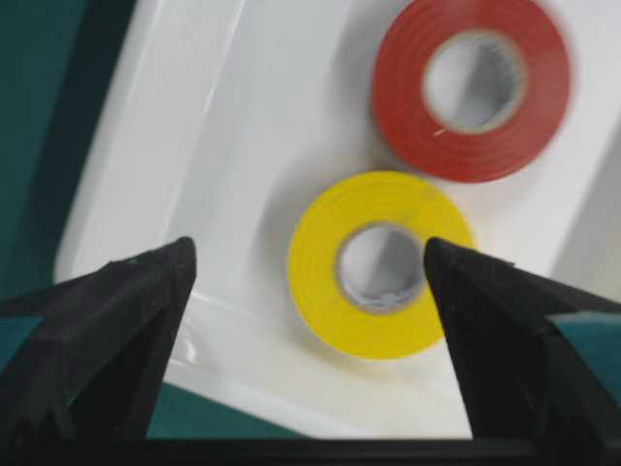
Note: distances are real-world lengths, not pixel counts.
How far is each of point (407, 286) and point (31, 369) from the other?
0.601ft

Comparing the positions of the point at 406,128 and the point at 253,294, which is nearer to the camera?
the point at 406,128

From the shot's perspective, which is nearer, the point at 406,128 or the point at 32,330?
the point at 32,330

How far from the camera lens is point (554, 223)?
25.1 cm

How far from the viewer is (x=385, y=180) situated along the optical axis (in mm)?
230

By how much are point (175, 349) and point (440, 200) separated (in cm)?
11.3

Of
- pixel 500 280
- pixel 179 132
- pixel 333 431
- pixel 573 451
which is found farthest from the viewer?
pixel 179 132

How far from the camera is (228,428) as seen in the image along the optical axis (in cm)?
26.7

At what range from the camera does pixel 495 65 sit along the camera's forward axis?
230 mm

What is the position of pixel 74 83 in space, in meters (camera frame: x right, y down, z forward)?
(-0.094, -0.059, 0.253)

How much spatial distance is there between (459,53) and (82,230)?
15.1 cm

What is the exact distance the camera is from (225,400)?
0.219 meters

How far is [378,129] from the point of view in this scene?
0.249m

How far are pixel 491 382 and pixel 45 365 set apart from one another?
89 millimetres

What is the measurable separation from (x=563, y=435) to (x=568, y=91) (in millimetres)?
164

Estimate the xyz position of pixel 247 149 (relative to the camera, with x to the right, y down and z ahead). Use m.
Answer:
(-0.022, -0.032, 0.253)

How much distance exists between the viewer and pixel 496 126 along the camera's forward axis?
22.5cm

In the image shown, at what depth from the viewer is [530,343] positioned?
0.339 ft

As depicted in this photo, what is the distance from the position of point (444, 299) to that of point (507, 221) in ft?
0.380

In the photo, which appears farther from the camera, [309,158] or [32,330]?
[309,158]

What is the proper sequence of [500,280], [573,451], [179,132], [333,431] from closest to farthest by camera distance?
[573,451], [500,280], [333,431], [179,132]

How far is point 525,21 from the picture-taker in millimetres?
218

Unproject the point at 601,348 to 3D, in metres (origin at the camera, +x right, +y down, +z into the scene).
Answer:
(0.045, 0.018, 0.092)
